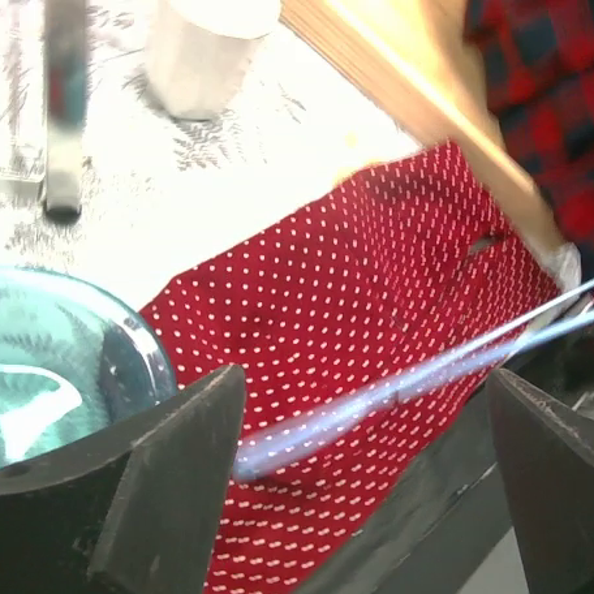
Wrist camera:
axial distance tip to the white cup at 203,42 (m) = 0.279
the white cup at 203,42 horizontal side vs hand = left
